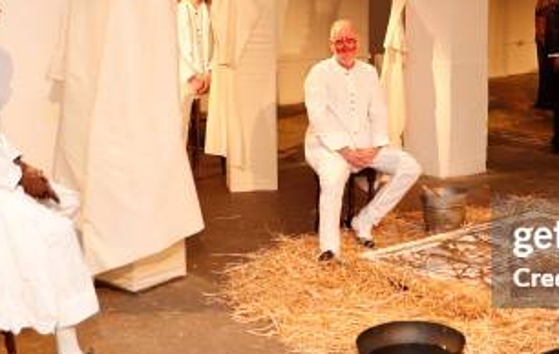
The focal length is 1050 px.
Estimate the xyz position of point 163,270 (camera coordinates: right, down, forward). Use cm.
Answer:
(-56, 46, 524)

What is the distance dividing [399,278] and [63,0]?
6.81ft

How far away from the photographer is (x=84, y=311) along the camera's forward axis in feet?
12.2

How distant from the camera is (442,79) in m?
7.85

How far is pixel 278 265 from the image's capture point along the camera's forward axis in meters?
5.41

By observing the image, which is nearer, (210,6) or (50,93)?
(50,93)

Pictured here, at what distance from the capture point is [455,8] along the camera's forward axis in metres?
7.78

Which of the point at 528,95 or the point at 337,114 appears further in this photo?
the point at 528,95

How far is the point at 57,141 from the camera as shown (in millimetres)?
5060

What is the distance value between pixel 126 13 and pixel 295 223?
207 centimetres

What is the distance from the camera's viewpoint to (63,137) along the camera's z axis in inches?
197

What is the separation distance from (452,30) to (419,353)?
4.27 meters

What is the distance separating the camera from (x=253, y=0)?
7.33m

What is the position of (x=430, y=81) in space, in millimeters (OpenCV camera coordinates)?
(1141, -727, 7925)

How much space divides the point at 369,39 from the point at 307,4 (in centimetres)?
161

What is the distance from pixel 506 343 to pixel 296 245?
6.03 feet

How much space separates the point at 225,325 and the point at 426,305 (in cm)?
89

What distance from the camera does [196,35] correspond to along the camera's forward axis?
7.46 m

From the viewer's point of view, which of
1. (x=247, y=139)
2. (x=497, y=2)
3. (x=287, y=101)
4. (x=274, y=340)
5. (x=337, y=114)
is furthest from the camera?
(x=497, y=2)

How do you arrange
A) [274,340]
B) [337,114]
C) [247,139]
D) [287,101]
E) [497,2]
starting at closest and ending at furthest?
[274,340]
[337,114]
[247,139]
[287,101]
[497,2]

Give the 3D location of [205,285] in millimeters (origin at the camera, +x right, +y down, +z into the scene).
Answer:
(-354, 525, 5200)

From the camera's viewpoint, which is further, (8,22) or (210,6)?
(210,6)

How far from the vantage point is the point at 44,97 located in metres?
5.15
